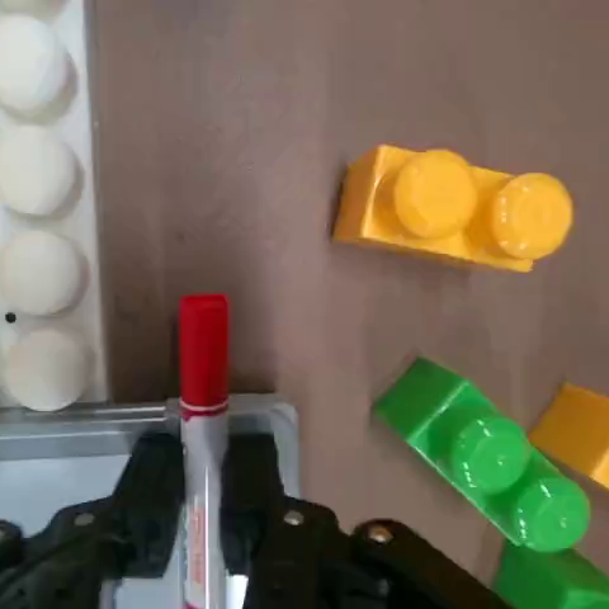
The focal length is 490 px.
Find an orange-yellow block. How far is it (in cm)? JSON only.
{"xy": [424, 202], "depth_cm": 14.4}
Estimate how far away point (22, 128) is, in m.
0.148
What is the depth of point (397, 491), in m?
0.213
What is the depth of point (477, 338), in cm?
20.8
